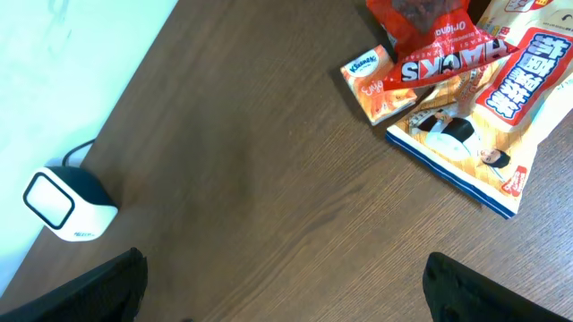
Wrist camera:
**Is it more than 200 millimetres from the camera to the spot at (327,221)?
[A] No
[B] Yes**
[B] Yes

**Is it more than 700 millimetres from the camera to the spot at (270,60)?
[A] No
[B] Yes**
[A] No

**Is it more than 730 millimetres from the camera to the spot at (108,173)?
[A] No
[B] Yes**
[A] No

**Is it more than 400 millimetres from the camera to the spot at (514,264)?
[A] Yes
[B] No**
[B] No

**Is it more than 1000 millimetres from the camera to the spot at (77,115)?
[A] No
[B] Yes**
[A] No

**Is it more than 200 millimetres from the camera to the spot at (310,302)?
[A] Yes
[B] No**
[A] Yes

